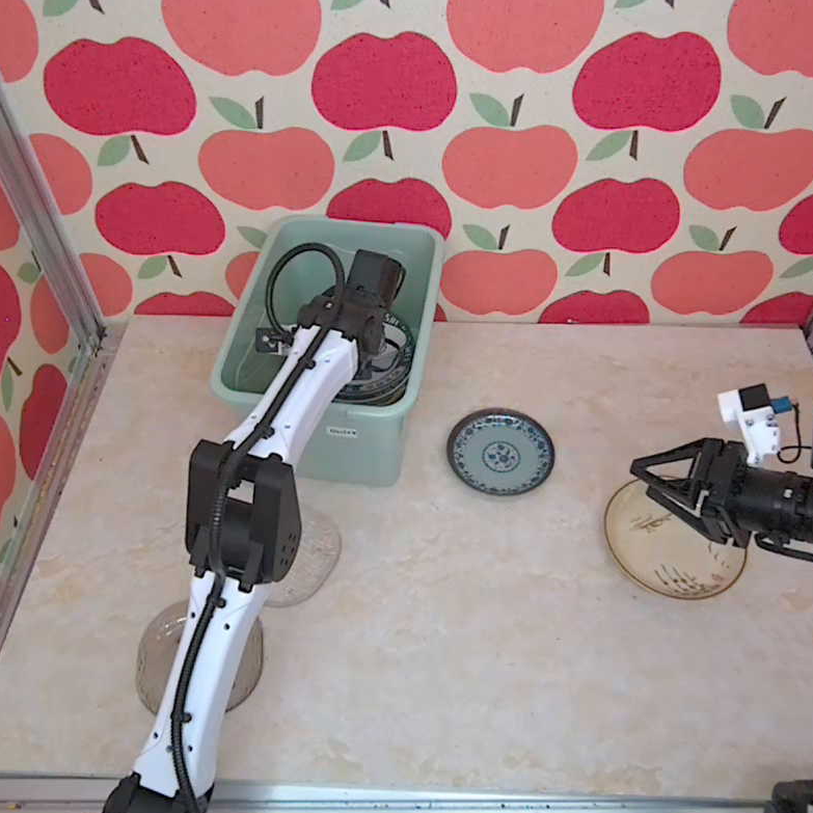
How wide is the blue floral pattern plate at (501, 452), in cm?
15.9
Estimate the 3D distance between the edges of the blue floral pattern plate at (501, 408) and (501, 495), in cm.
13.9
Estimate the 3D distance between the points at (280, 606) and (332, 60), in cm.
68.6
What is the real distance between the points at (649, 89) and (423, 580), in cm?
69.4
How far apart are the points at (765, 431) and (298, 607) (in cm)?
56.9
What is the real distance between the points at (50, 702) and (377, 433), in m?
0.478
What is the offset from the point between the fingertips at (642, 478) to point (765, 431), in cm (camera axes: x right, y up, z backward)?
10.4, 4.8, 4.1
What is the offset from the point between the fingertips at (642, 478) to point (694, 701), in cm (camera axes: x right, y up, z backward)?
9.1, -26.5, -10.8
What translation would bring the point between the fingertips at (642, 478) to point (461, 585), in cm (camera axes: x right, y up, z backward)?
-16.7, -15.5, -19.9
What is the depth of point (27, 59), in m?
0.935
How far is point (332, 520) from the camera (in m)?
1.020
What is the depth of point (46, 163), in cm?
103.9
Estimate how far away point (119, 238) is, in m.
1.138
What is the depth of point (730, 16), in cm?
91.4
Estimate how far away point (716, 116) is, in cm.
100.7
